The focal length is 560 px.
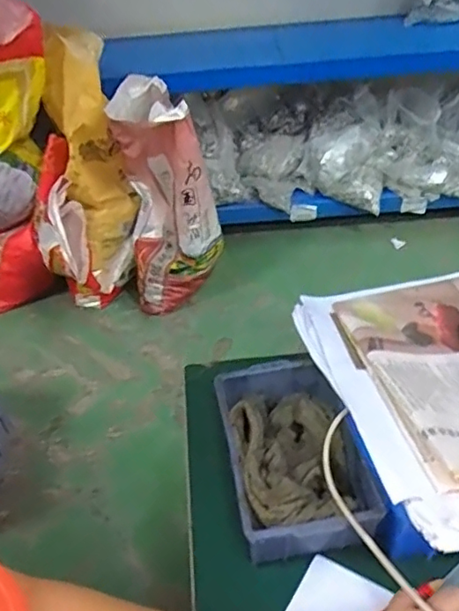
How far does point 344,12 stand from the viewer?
1887mm

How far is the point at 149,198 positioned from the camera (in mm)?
1674

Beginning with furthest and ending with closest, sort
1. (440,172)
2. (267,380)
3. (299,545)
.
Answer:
(440,172)
(267,380)
(299,545)

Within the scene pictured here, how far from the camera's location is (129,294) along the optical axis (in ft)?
6.144

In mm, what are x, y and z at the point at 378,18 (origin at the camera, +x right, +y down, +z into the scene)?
(480, -922, 1874)

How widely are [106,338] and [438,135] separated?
3.974ft

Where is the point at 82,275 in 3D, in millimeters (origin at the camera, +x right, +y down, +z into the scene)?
(-398, -81, 1532)

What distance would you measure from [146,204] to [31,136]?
1.310 feet

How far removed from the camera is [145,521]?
125.3 cm

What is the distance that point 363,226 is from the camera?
195.0 cm

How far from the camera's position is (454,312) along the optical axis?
43.9 cm

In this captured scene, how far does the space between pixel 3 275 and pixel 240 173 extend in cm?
84.9

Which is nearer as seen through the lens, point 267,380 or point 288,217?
point 267,380

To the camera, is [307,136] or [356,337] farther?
[307,136]

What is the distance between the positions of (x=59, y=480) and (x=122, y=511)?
187mm

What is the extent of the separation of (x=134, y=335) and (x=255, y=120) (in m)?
0.805

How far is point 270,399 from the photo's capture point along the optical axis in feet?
1.560

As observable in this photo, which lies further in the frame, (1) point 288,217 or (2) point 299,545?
(1) point 288,217

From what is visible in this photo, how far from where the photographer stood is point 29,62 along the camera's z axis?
1515 mm

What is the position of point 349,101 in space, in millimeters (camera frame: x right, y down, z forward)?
(379, -643, 1824)

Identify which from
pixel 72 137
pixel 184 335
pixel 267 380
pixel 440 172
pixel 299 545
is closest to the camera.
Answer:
pixel 299 545

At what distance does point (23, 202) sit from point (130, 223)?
34.5 cm

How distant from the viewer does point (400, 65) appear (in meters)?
1.784
